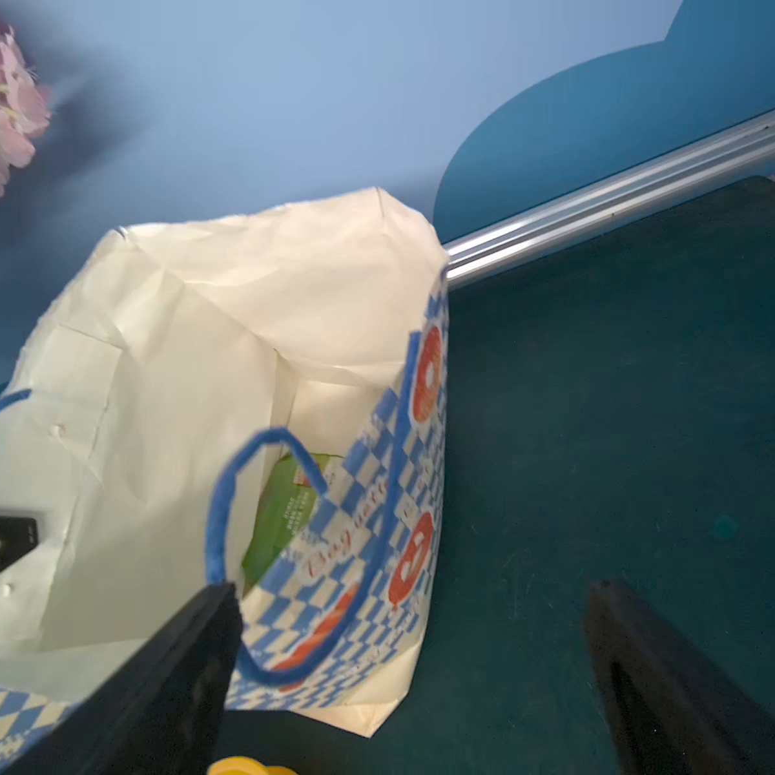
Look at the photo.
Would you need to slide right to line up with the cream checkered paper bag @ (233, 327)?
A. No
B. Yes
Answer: A
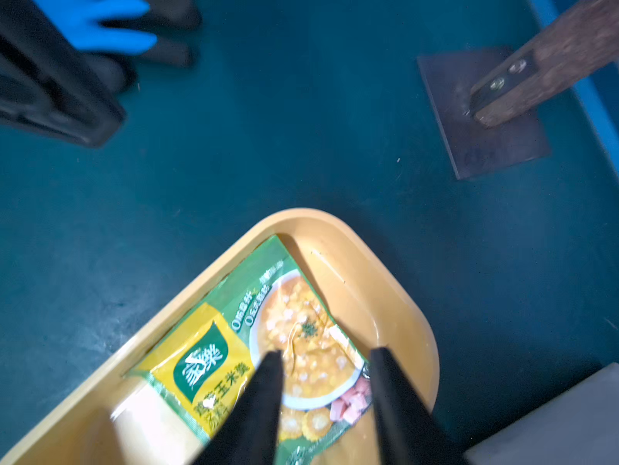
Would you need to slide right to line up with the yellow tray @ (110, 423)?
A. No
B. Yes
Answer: A
